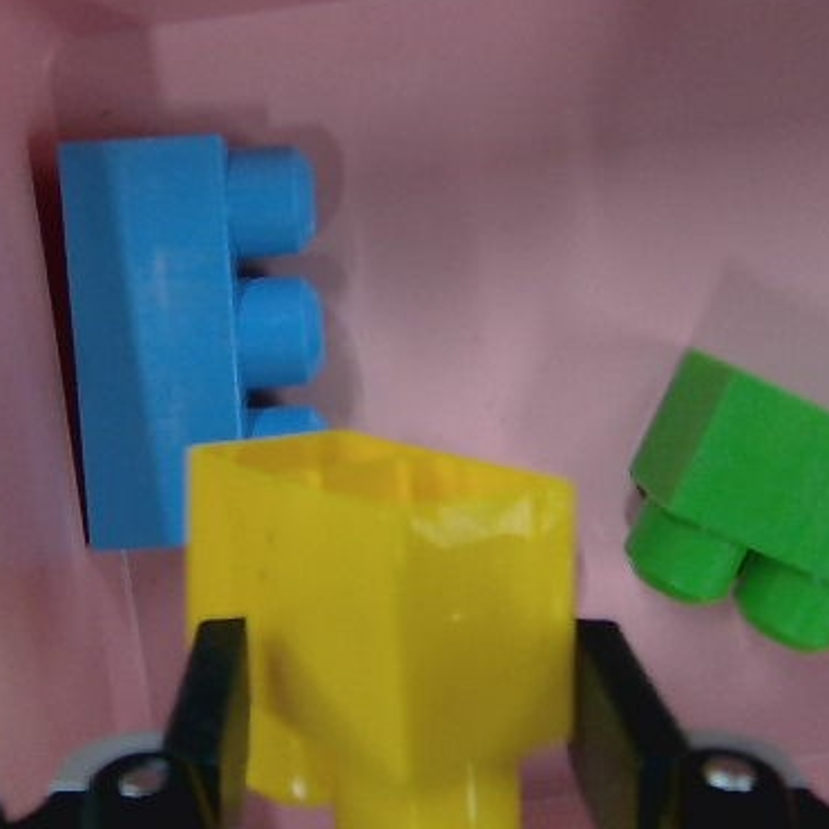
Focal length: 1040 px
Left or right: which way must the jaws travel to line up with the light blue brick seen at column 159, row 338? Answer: Left
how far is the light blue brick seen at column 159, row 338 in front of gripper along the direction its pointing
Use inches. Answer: ~3.3 in
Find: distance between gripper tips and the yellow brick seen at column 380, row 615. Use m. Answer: ~0.034 m
